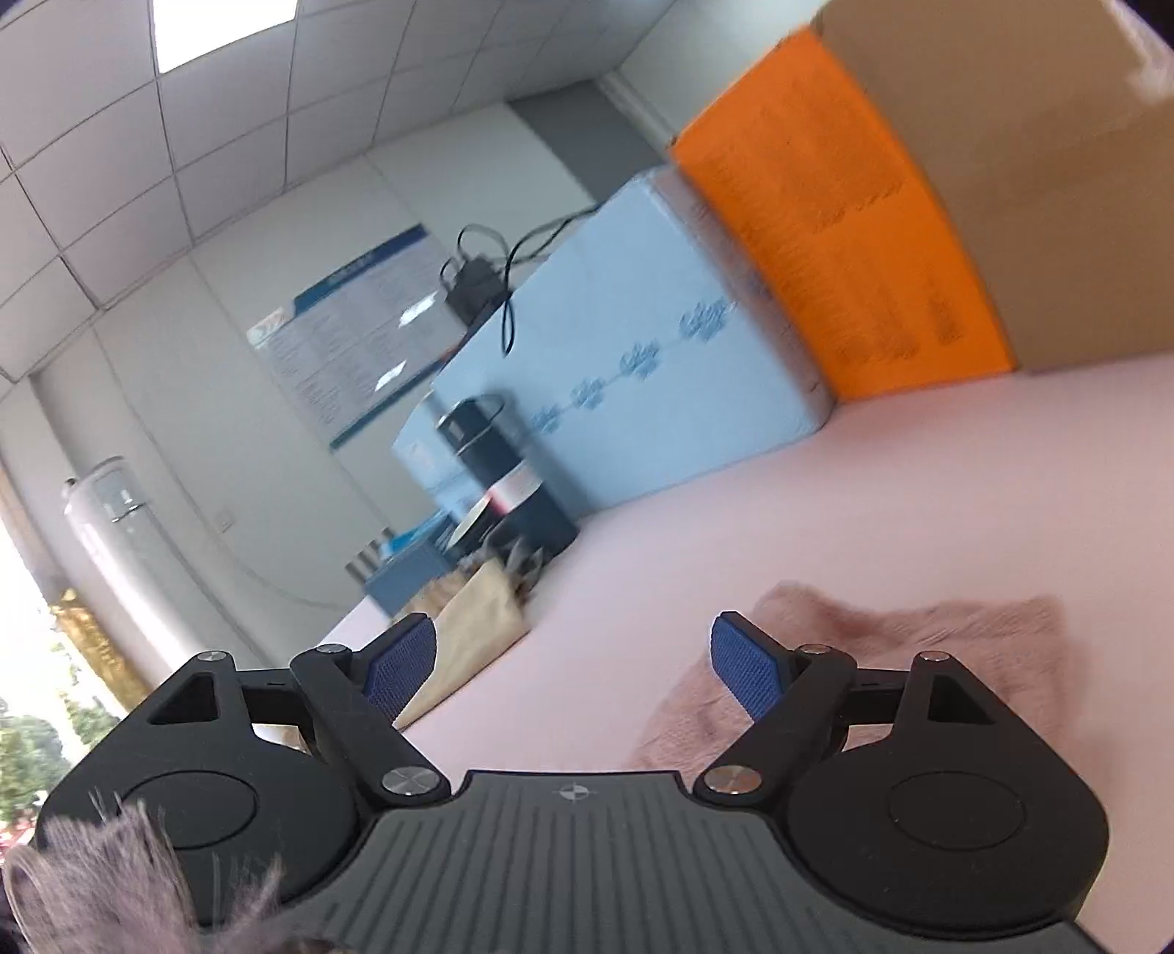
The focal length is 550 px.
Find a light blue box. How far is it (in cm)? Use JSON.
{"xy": [654, 365], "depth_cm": 52.7}
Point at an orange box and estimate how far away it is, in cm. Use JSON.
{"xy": [792, 157], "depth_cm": 33.4}
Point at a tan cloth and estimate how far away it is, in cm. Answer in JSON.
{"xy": [1012, 643], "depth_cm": 15.2}
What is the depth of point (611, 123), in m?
3.580
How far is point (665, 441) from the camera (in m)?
0.582
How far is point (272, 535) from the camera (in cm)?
225.8
